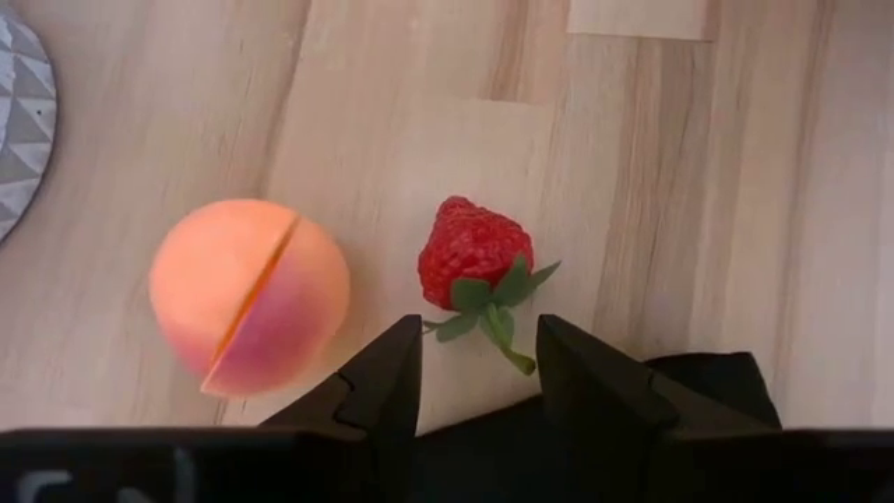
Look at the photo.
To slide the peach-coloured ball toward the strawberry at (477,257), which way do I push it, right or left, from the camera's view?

Right

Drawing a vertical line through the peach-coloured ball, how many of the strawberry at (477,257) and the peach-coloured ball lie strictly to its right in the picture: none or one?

One

